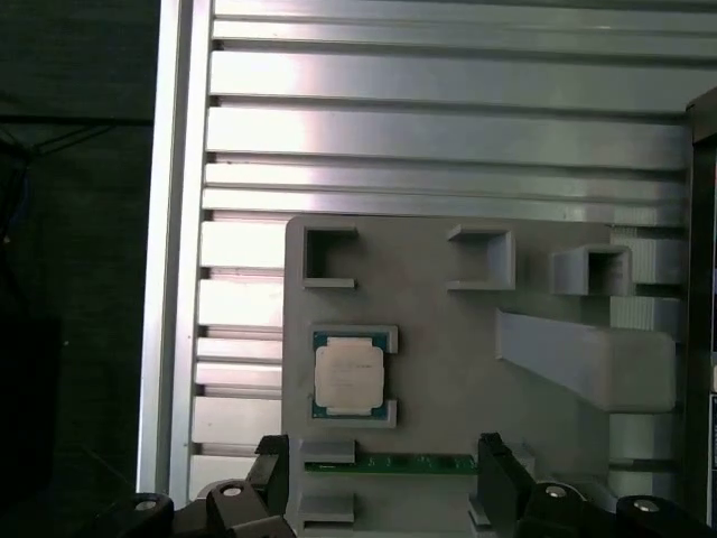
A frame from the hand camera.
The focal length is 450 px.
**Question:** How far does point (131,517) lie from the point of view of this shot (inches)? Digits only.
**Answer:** 3.6

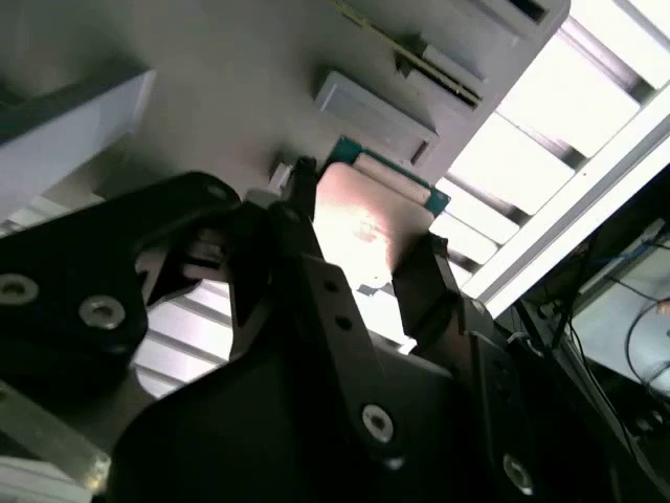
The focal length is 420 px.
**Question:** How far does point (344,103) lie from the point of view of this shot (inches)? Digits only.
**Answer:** 7.1

